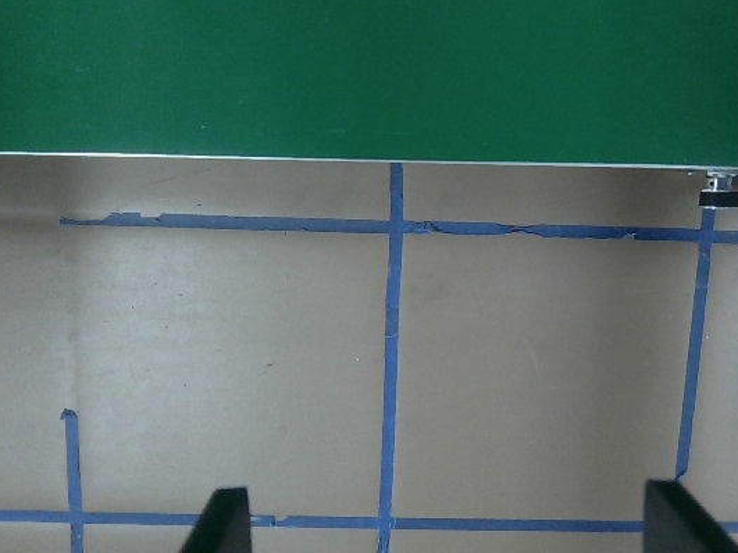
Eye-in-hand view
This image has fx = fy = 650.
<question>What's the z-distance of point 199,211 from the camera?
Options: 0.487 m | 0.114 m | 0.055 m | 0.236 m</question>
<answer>0.487 m</answer>
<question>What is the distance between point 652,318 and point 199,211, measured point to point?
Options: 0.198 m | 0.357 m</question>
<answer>0.357 m</answer>
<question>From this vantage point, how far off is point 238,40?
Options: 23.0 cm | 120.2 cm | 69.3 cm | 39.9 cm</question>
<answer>39.9 cm</answer>
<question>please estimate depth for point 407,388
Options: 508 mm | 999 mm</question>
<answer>508 mm</answer>
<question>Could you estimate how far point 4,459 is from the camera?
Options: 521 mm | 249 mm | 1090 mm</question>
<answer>521 mm</answer>
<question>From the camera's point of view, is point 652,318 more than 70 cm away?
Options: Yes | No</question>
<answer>No</answer>
